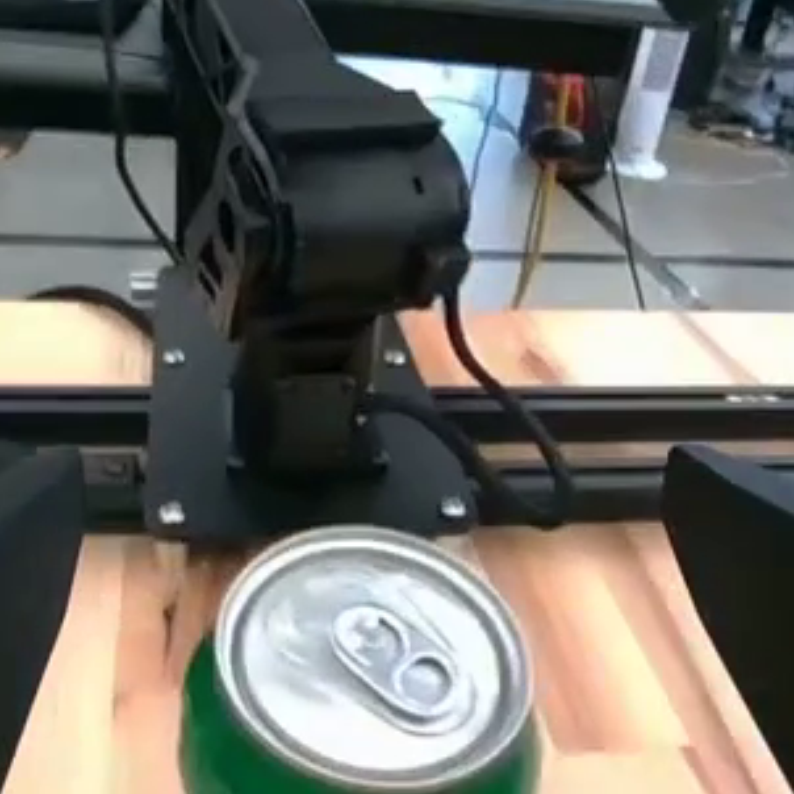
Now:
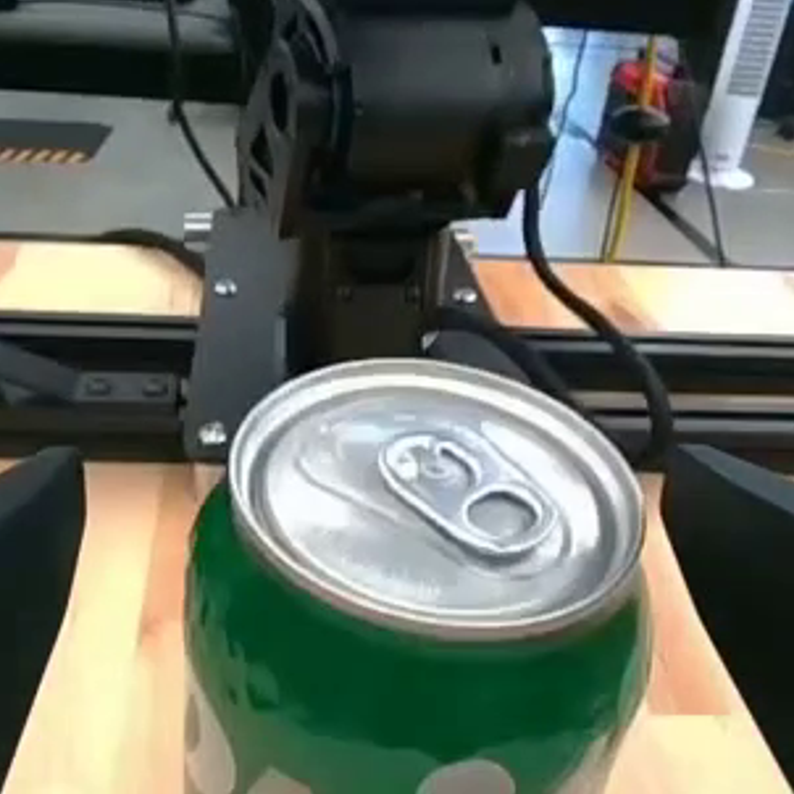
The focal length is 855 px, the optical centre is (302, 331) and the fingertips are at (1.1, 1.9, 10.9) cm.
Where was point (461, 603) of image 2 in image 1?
[391, 764]
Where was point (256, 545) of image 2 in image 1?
[236, 716]
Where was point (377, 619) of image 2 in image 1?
[327, 780]
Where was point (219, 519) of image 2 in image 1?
[204, 678]
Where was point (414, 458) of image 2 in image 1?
[357, 630]
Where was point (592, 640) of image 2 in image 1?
[490, 781]
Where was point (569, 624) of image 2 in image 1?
[472, 777]
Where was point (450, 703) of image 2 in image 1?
out of view
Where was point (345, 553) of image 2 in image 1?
[304, 719]
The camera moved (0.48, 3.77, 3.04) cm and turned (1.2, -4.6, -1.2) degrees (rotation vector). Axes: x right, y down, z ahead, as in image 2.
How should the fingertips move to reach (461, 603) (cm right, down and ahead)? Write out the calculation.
In image 1: (391, 764)
Lens distortion: small
Without the rotation = (391, 764) rotated by (-1.2, 4.6, 1.2) degrees = (453, 794)
Shift in y = 794 − 603 = 191 px
Pixels from centre = 794 − 331 = 463 px
Depth = (focal length × move down − pixels from centre × move ahead) ÷ shift = (855 × 3.77 − 463 × 3.04) ÷ 191 = (3223.35 − 1407.52) ÷ 191 = 1815.83 ÷ 191 = 9.5 cm
Right of the camera = (x − centre x) × depth ÷ focal length = (461 − 302) × 9.5 ÷ 855 = 1.8 cm
Down from the camera = (y − centre y) × depth ÷ focal length = (603 − 331) × 9.5 ÷ 855 = 3.0 cm
Offset = (right, down, depth) − fingertips = (1.8, 3.0, 9.5) − (1.1, 1.9, 10.9) = (0.7, 1.1, -1.4) cm
Between the fingers? yes
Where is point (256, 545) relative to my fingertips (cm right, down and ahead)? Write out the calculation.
In image 1: (236, 716)
Lens distortion: small
Without the rotation = (236, 716) rotated by (-1.2, 4.6, 1.2) degrees = (296, 736)
Shift in y = 736 − 545 = 191 px
Pixels from centre = 736 − 331 = 405 px
Depth = (focal length × move down − pixels from centre × move ahead) ÷ shift = (855 × 3.77 − 405 × 3.04) ÷ 191 = (3223.35 − 1231.2) ÷ 191 = 1992.15 ÷ 191 = 10.4 cm
Right of the camera = (x − centre x) × depth ÷ focal length = (256 − 302) × 10.4 ÷ 855 = -0.6 cm
Down from the camera = (y − centre y) × depth ÷ focal length = (545 − 331) × 10.4 ÷ 855 = 2.6 cm
Offset = (right, down, depth) − fingertips = (-0.6, 2.6, 10.4) − (1.1, 1.9, 10.9) = (-1.7, 0.7, -0.5) cm
Between the fingers? yes
